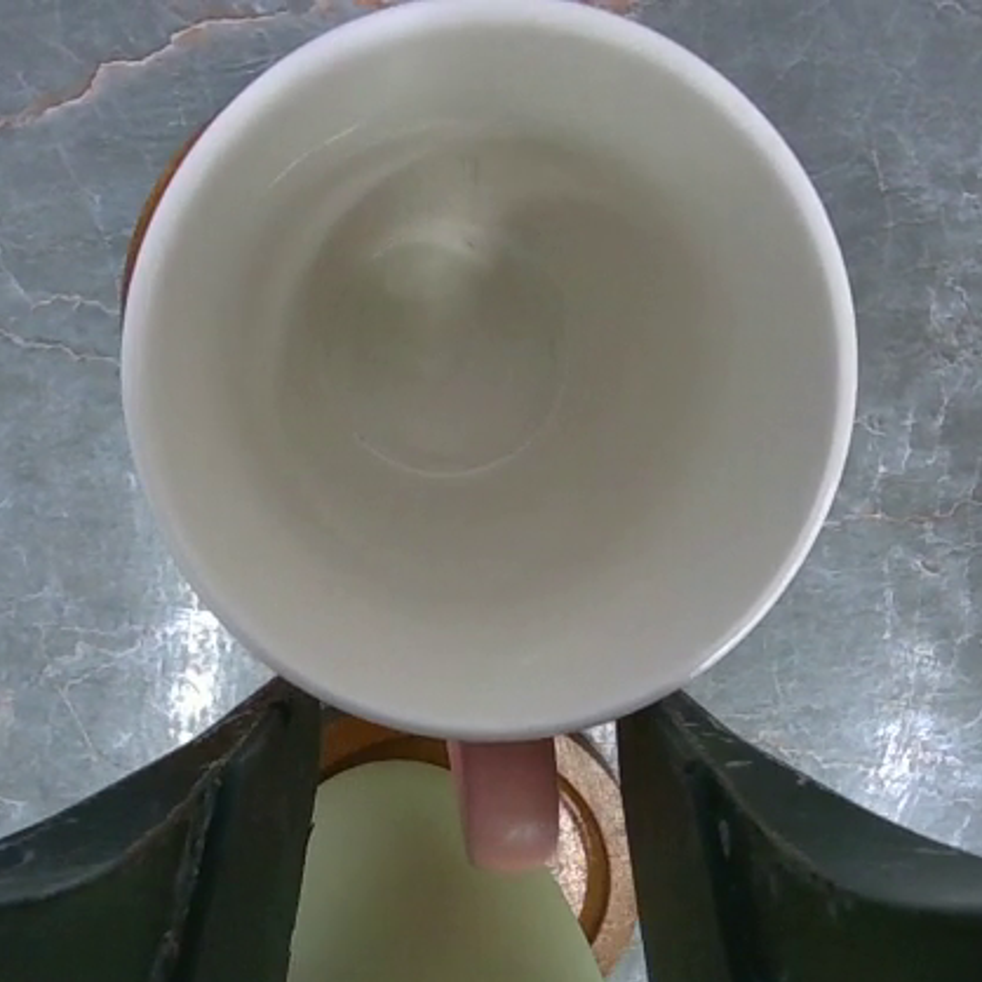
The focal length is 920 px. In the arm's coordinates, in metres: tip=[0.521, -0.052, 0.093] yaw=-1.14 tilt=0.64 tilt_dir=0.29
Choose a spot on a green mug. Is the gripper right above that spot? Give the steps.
Green mug: pixel (419, 940)
Going straight down, the gripper lands at: (466, 688)
Error right in the image ≈ -0.009 m
Error up in the image ≈ -0.038 m
Image right, in the arm's axes = (cos(yaw), sin(yaw)) = (cos(-1.14), sin(-1.14)) = (0.418, -0.909)
Image up, in the arm's axes = (-sin(yaw), cos(yaw)) = (0.909, 0.418)
Move = error right × image right + error up × image up = -0.009 × (0.418, -0.909) + (-0.038) × (0.909, 0.418) = (-0.038, -0.008) m
New position = tip + move = (0.521, -0.052) + (-0.038, -0.008) = (0.483, -0.060) m
Distance to move = √((-0.038)² + (-0.008)²) = 0.039 m
Lined up (within 0.02 m)? 0.039 ≥ 0.02, so no
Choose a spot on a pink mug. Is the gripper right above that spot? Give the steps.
Pink mug: pixel (489, 353)
Going straight down, the gripper lands at: (466, 688)
Error right in the image ≈ 0.009 m
Error up in the image ≈ 0.052 m
Image right, in the arm's axes = (cos(yaw), sin(yaw)) = (cos(-1.14), sin(-1.14)) = (0.418, -0.909)
Image up, in the arm's axes = (-sin(yaw), cos(yaw)) = (0.909, 0.418)
Move = error right × image right + error up × image up = 0.009 × (0.418, -0.909) + 0.052 × (0.909, 0.418) = (0.051, 0.014) m
New position = tip + move = (0.521, -0.052) + (0.051, 0.014) = (0.572, -0.038) m
Distance to move = √(0.051² + 0.014²) = 0.053 m
Lined up (within 0.02 m)? 0.053 ≥ 0.02, so no
